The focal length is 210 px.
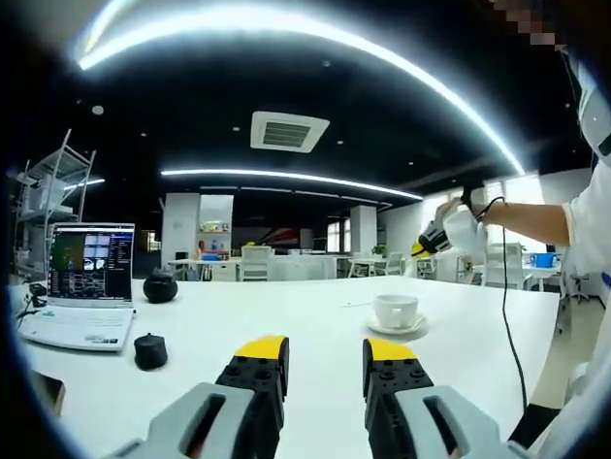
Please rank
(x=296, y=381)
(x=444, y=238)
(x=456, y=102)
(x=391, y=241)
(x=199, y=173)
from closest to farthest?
1. (x=296, y=381)
2. (x=444, y=238)
3. (x=456, y=102)
4. (x=199, y=173)
5. (x=391, y=241)

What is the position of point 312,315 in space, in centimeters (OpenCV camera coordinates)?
(1.8, 23.6, 52.8)

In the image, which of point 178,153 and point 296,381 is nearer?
point 296,381

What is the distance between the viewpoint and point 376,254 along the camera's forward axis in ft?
16.143

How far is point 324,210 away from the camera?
5916 mm

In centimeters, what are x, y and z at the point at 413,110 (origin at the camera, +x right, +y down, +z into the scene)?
(130.4, -153.2, 198.6)

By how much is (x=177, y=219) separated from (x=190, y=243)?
29.98 inches

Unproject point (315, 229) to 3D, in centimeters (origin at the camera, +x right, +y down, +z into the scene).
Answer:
(28.7, 0.1, 577.1)

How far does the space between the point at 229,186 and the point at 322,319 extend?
513.9 cm

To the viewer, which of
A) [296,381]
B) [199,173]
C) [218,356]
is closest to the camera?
[296,381]

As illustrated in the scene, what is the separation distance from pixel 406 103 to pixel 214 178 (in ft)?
13.584

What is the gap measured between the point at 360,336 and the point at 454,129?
3.159 metres

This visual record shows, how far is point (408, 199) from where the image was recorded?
18.215 ft

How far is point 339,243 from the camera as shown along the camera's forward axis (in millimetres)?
5831

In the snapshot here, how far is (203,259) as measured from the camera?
11.214 ft

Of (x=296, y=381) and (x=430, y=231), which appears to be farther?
(x=430, y=231)

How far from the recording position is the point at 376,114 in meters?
2.199

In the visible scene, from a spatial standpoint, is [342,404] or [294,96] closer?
[342,404]

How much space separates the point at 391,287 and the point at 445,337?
2.026 feet

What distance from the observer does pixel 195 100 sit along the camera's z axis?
5.943 feet

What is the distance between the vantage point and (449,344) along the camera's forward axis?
27.1 cm

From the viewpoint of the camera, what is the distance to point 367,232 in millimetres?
6054

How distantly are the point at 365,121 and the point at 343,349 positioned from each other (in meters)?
2.762
